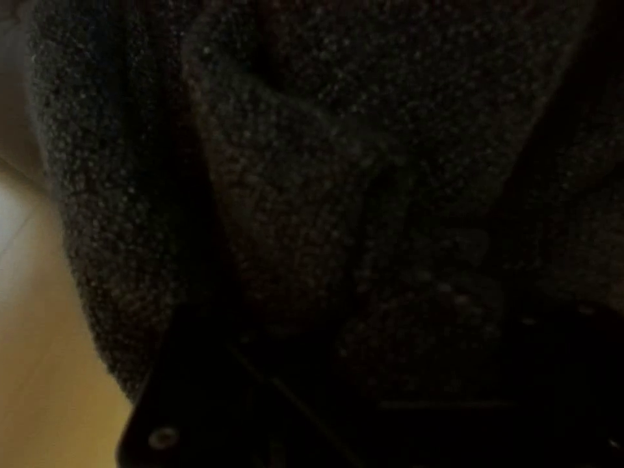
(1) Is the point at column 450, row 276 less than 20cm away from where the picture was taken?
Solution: Yes
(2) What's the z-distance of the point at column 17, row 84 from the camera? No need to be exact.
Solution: Roughly 36cm
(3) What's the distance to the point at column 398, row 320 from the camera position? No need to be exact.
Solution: Roughly 10cm
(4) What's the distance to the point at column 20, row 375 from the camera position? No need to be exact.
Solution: Roughly 40cm
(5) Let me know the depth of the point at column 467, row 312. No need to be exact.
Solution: Roughly 10cm
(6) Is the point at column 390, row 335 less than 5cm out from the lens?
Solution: No
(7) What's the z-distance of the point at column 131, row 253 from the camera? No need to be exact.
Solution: Roughly 12cm
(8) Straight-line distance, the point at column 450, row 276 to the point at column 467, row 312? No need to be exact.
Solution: Roughly 1cm
